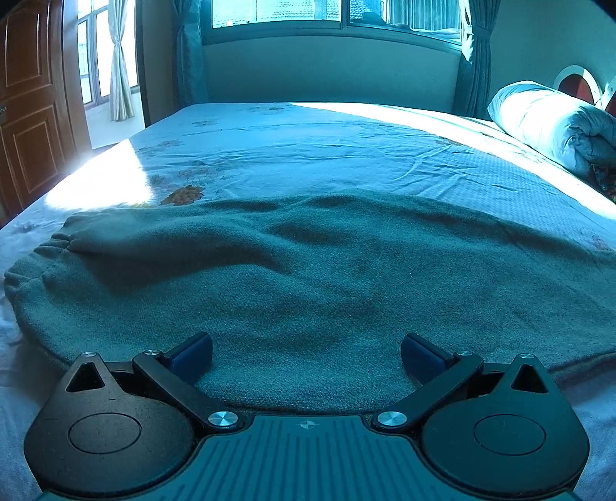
front-most of the bed sheet @ (327,154), pixel (513,295)	pixel (513,295)
lens-to-pixel (333,326) distance (centimetres)	16.6
camera proximity pixel (298,393) vs pixel (286,253)	pixel (298,393)
pixel (332,77) z distance from camera (centimetres)	136.9
lens-to-pixel (462,290) distance (centimetres)	18.3
pixel (201,101) range from camera (centimetres)	133.2
